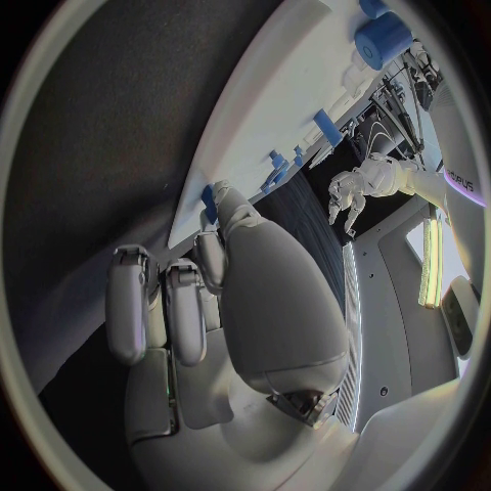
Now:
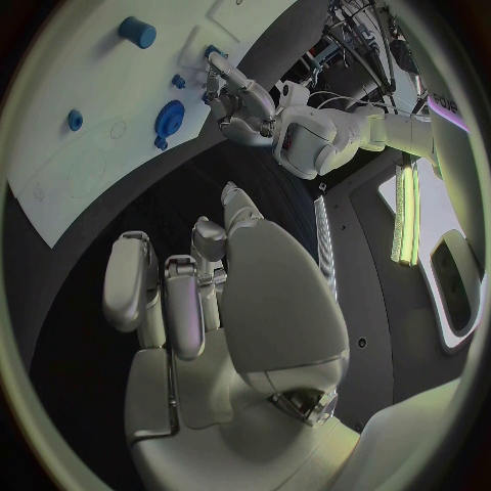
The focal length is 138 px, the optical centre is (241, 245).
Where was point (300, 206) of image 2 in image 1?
[330, 251]
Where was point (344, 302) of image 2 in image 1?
[368, 349]
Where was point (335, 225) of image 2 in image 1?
[363, 273]
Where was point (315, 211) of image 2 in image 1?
[343, 256]
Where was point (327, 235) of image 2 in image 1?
[355, 281]
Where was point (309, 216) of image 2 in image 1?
[338, 262]
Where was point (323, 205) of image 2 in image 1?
[352, 251]
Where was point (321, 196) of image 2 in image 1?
[350, 243]
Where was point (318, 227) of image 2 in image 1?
[346, 271]
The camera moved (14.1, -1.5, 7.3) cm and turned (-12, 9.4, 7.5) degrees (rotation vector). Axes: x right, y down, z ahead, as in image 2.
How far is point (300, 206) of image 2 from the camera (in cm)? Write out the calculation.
Match in image 1: (330, 251)
Lens distortion: too large to triangulate
Estimated depth ≈ 200.3 cm
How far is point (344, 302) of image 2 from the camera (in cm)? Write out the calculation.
Match in image 1: (368, 349)
Lens distortion: too large to triangulate
Estimated depth ≈ 124.1 cm
